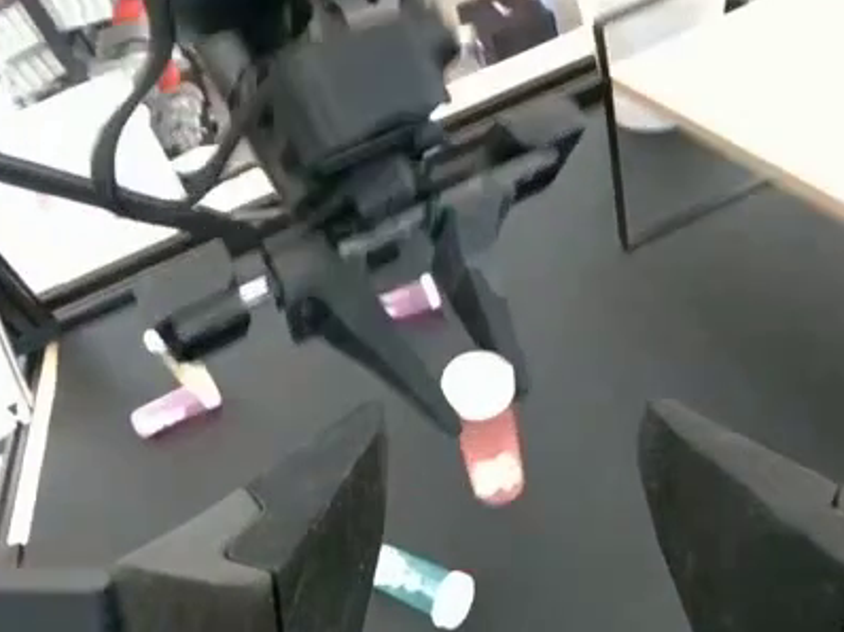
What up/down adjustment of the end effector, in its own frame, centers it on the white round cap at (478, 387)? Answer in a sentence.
The TCP, moving up or down in the tool frame to center on the white round cap at (478, 387), needs to go 6 cm down.
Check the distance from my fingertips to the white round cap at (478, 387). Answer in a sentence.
The white round cap at (478, 387) is 14 cm away.
